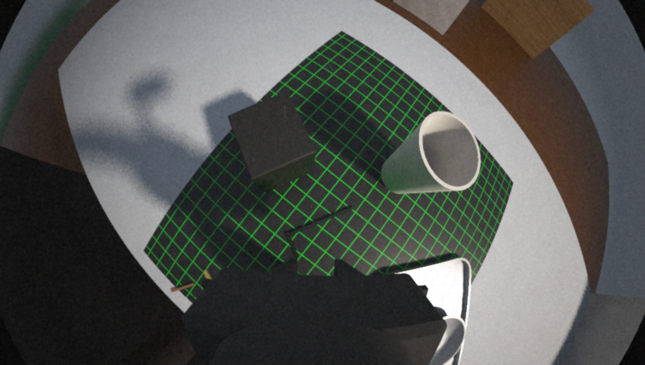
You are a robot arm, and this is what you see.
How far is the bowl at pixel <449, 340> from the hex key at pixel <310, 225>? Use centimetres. 26.1 cm
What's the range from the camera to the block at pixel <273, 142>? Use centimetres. 15.9 cm
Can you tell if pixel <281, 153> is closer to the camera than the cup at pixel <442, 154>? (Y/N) Y
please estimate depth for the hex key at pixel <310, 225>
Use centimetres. 22.5 cm
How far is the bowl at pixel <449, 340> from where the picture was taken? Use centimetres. 21.0 cm
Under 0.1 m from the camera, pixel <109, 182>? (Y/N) N
